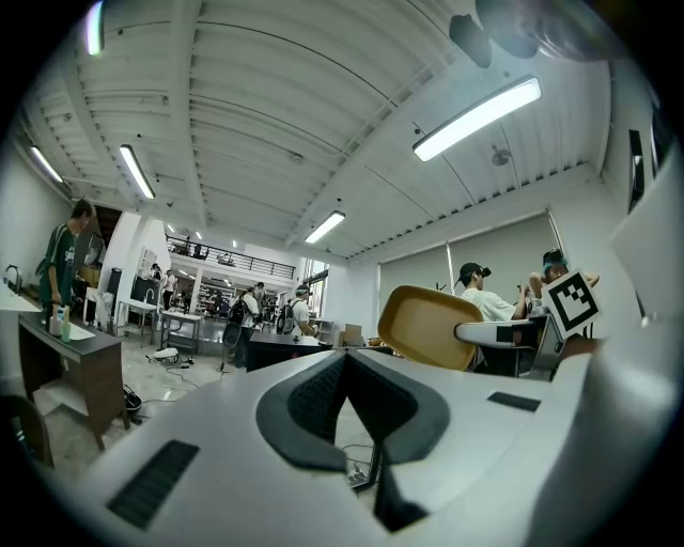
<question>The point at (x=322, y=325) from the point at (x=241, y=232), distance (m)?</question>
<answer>3.20m</answer>
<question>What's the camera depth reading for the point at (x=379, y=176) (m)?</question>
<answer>1.83m</answer>
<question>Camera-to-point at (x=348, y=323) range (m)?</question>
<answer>4.19m</answer>
